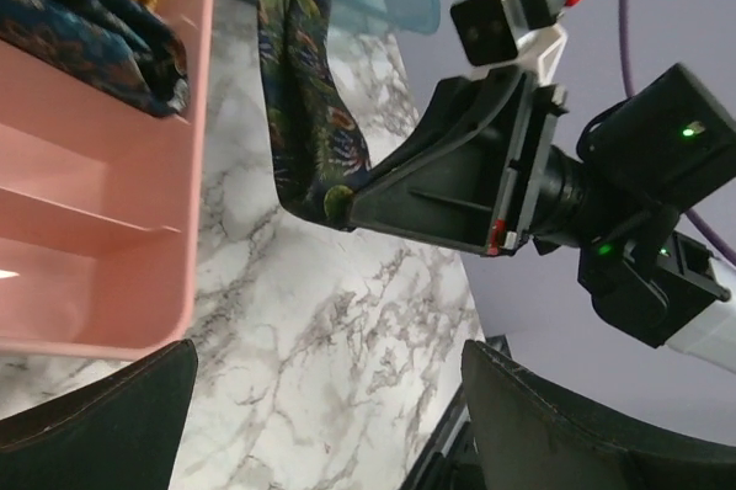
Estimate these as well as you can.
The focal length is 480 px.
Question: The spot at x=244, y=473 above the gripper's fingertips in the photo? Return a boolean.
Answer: False.

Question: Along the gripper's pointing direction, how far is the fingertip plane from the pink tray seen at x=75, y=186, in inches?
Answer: 5.5 inches or so.

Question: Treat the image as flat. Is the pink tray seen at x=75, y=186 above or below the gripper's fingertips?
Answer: The pink tray seen at x=75, y=186 appears above the gripper's fingertips in the image.

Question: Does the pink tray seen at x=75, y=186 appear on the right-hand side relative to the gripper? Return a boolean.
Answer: false

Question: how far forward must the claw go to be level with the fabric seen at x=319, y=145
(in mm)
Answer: Around 132 millimeters forward.

